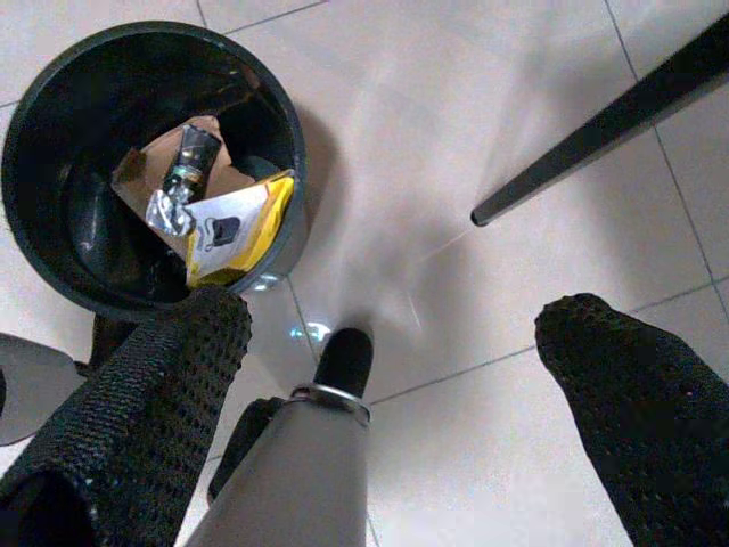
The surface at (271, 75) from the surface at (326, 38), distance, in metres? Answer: Roughly 0.272 m.
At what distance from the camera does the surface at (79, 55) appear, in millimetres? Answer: Roughly 390 mm.
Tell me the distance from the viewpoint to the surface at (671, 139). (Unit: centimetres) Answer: Roughly 60.4 cm.
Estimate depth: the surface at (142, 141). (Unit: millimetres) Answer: Roughly 513 mm.
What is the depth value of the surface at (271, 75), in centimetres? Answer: Roughly 39.0 cm.
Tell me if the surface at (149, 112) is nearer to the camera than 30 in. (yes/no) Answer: Yes.
